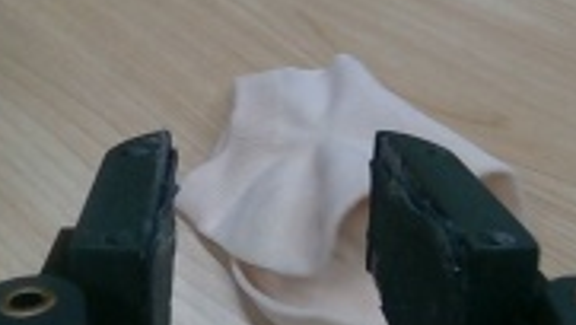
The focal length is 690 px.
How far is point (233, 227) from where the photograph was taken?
0.217 m

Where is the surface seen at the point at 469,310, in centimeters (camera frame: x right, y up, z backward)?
(1.9, -1.5, -7.4)

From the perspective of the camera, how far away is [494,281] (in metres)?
0.073

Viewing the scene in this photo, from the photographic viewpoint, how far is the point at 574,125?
26.0 cm

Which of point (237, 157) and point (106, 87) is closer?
point (237, 157)

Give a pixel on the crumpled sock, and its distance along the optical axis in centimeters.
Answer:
(294,195), 21.5 centimeters

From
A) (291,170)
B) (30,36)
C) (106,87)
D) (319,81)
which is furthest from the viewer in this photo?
(30,36)

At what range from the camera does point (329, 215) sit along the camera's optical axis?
0.654 ft

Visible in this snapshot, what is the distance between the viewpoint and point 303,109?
240 mm

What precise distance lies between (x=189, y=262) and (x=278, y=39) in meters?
0.113

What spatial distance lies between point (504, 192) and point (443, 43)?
0.092 meters

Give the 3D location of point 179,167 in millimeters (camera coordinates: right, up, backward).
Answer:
(-39, -2, -245)

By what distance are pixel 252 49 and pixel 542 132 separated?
115 millimetres

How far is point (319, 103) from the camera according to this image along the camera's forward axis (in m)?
0.240

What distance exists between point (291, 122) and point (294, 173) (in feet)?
0.073

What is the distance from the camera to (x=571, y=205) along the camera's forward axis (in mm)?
237

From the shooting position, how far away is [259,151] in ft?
0.768

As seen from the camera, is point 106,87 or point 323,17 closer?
point 106,87
